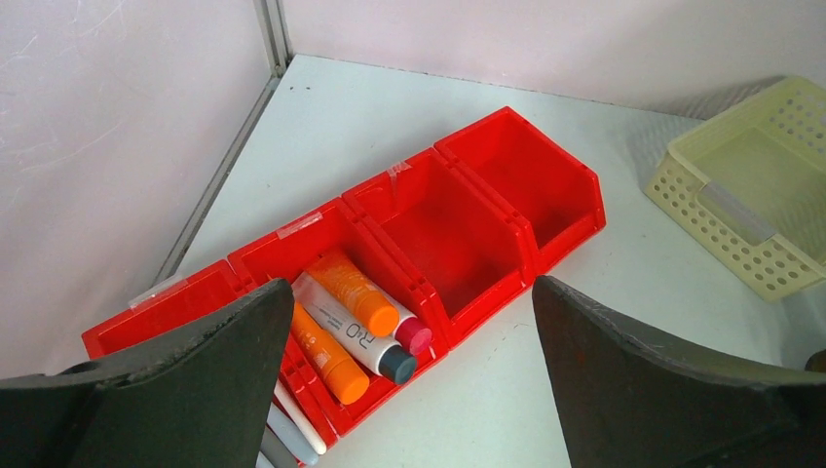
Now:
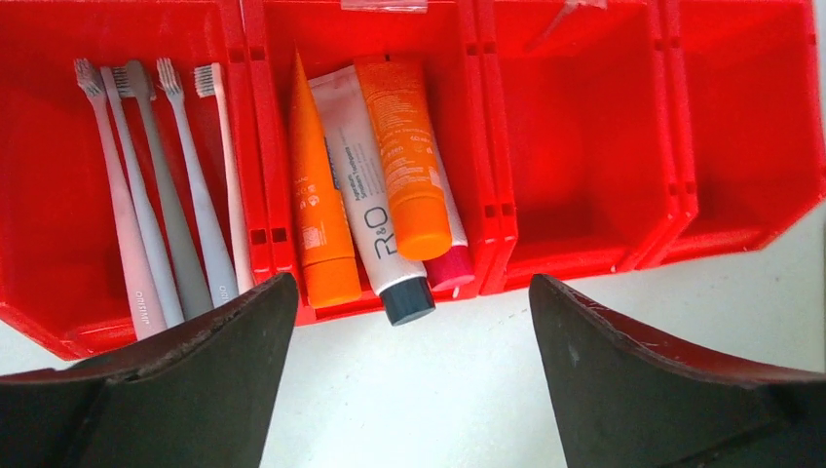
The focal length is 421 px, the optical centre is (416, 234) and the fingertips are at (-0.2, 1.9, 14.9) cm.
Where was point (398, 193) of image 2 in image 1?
[354, 305]
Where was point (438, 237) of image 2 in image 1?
[386, 311]
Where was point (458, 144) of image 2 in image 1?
[377, 268]
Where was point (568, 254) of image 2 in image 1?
[486, 291]
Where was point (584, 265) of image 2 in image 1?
[503, 291]
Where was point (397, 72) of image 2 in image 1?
[329, 258]
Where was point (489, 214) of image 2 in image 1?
[412, 288]
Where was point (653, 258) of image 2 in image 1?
[537, 263]
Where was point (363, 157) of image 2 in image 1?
[331, 307]
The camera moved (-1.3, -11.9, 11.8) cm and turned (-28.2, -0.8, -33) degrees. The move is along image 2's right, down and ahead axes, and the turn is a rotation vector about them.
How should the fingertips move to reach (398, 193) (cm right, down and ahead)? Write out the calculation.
In image 1: (354, 305)
Lens distortion: small
Without the rotation = (354, 305) rotated by (28.2, 0.8, 33) degrees = (388, 56)
Shift in y = 56 - 193 = -137 px
Pixels from centre = 56 - 234 = -178 px
Depth = (focal length * move down - pixels from centre * move ahead) / shift = (421 * (-11.9) - (-178) * 11.8) / (-137) = (-5009.9 - (-2100.4)) / (-137) = -2909.5 / (-137) = 21.2 cm
Right of the camera = (x - centre x) * depth / focal length = (398 - 416) * 21.2 / 421 = -0.9 cm
Down from the camera = (y - centre y) * depth / focal length = (193 - 234) * 21.2 / 421 = -2.1 cm
Offset = (right, down, depth) - fingertips = (-0.9, -2.1, 21.2) - (-0.2, 1.9, 14.9) = (-0.7, -4.0, 6.3) cm
Is that point where the fingertips would close? no
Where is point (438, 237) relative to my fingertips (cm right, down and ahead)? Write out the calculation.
In image 1: (386, 311)
Lens distortion: small
Without the rotation = (386, 311) rotated by (28.2, 0.8, 33) degrees = (413, 81)
Shift in y = 81 - 237 = -156 px
Pixels from centre = 81 - 234 = -153 px
Depth = (focal length * move down - pixels from centre * move ahead) / shift = (421 * (-11.9) - (-153) * 11.8) / (-156) = (-5009.9 - (-1805.4)) / (-156) = -3204.5 / (-156) = 20.5 cm
Right of the camera = (x - centre x) * depth / focal length = (438 - 416) * 20.5 / 421 = 1.1 cm
Down from the camera = (y - centre y) * depth / focal length = (237 - 234) * 20.5 / 421 = 0.1 cm
Offset = (right, down, depth) - fingertips = (1.1, 0.1, 20.5) - (-0.2, 1.9, 14.9) = (1.3, -1.8, 5.6) cm
Is that point where the fingertips would close? no
